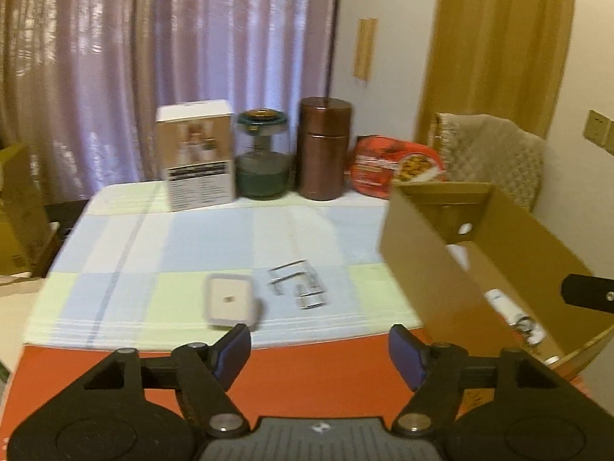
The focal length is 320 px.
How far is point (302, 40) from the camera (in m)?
1.224
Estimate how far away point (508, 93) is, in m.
0.690
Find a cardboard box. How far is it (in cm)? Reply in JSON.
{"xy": [433, 275], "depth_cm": 37.1}
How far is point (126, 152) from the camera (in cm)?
129.1
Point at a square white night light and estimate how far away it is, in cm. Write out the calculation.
Position in the image: (231, 301)
Opposite edges: (204, 301), (257, 301)
Span in the image = 257 - 204 = 53 px
Physical span ≈ 6.5 cm
Depth = focal length × physical span / span in the image = 320 × 6.5 / 53 = 39.2 cm
